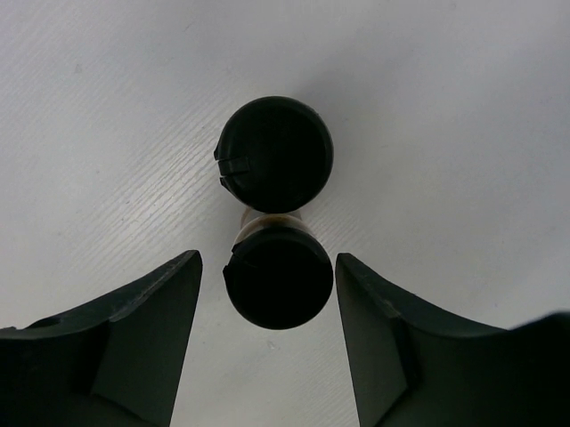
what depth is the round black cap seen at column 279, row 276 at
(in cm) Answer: Estimated at 12.8cm.
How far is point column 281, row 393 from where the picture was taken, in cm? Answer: The camera is 25.7cm from point column 281, row 393.
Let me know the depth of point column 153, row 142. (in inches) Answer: That's 8.4in.
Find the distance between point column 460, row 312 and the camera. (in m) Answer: Approximately 0.254m.
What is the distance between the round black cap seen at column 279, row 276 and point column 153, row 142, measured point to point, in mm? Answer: 135mm
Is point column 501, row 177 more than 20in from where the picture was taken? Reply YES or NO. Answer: NO
